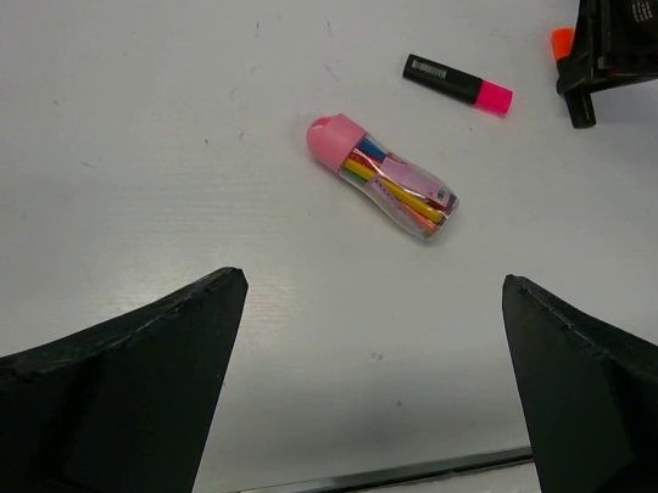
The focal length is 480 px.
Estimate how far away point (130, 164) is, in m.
0.367
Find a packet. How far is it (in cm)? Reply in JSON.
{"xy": [383, 180], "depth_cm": 37.2}
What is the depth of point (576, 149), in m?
0.469
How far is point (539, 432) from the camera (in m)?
0.114
